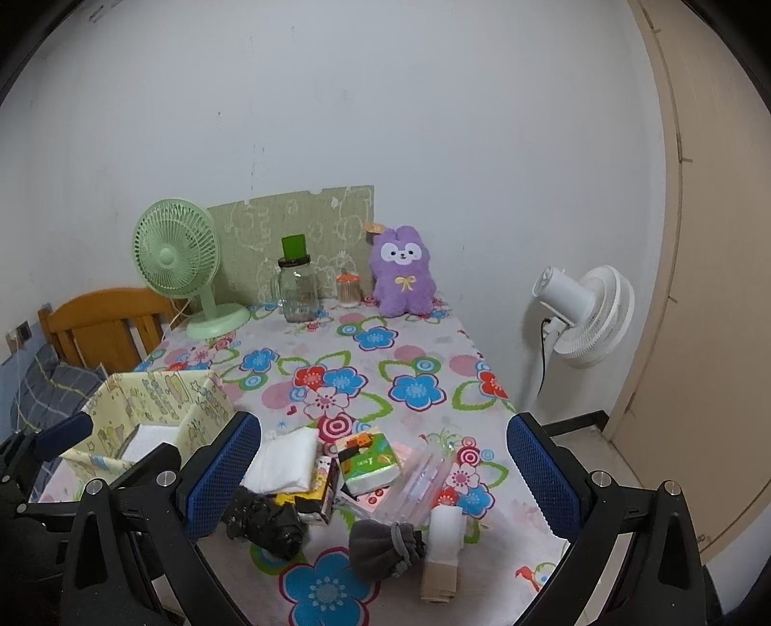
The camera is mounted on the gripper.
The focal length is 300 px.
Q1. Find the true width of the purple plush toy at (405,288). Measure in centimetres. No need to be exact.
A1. 12 centimetres.

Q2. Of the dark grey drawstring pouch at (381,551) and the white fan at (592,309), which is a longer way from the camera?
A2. The white fan.

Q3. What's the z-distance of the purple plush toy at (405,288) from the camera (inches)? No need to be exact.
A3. 24 inches.

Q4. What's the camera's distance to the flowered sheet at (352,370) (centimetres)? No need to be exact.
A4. 47 centimetres.

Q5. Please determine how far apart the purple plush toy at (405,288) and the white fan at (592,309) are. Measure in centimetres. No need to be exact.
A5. 47 centimetres.

